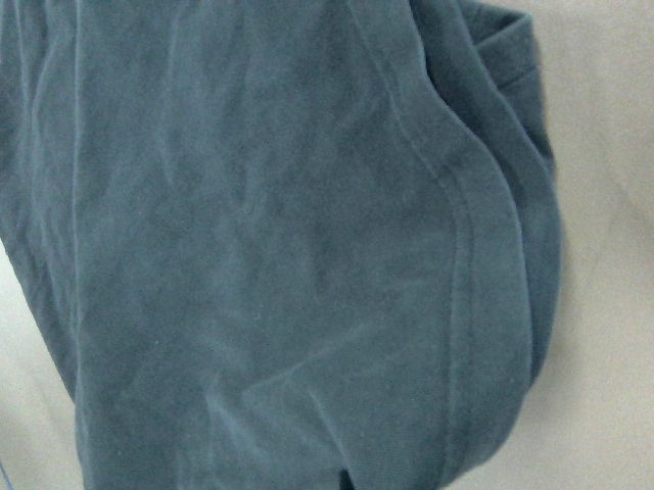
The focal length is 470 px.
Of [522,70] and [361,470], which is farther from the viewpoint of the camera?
[361,470]

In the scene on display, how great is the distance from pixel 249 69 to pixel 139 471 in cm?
23.5

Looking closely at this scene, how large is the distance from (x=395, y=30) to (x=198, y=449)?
0.235 m

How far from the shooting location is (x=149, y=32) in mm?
231

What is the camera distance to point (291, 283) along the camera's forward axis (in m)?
0.213

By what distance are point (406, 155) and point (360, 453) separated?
0.122 metres

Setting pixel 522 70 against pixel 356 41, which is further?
pixel 356 41

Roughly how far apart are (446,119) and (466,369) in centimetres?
8.9

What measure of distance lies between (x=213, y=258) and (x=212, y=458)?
0.371 feet

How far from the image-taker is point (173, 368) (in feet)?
0.857

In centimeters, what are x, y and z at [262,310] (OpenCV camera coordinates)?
(-3.2, 3.2, 22.6)

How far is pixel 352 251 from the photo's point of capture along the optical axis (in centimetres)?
19.4

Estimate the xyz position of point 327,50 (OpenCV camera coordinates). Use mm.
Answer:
(0, -75, 183)

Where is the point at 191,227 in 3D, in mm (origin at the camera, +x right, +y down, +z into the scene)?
(-69, -8, 239)

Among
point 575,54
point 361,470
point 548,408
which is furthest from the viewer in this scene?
point 361,470

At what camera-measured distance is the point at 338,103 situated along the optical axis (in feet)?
0.606

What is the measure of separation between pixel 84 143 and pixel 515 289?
9.11 inches

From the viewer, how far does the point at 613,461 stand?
0.520 ft

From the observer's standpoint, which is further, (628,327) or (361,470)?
(361,470)

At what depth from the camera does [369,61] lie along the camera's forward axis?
0.175 m

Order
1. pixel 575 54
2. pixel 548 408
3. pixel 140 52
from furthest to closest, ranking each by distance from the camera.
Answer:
pixel 140 52 → pixel 548 408 → pixel 575 54

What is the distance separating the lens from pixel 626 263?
148 millimetres

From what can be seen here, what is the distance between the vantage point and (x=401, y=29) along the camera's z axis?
0.167 m
